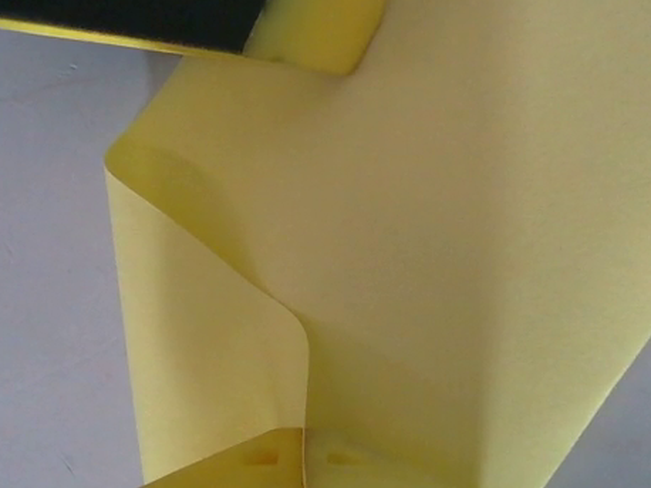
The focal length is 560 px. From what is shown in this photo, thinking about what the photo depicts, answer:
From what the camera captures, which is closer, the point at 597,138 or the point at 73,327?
the point at 597,138

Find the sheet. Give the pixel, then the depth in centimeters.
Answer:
[498,229], 9.2 centimeters

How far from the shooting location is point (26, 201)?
12.5cm

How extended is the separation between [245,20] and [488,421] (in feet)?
0.226

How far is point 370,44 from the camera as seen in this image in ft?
0.341

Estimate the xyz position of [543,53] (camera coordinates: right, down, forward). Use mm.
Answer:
(36, -31, 94)

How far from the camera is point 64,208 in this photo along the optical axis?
0.399 feet

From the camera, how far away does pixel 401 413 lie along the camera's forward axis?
3.67 inches

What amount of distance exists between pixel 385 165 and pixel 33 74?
90 millimetres

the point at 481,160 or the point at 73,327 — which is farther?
the point at 73,327

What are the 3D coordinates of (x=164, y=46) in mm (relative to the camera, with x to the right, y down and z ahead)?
(-20, -24, 68)

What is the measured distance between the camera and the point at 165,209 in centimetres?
11.3

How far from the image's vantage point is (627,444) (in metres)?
0.083

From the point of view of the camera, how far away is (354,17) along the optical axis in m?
0.093

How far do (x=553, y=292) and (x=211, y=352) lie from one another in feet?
0.201

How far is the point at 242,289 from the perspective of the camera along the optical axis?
0.105 m

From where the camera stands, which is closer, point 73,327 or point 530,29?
point 530,29

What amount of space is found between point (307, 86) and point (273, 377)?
55 millimetres
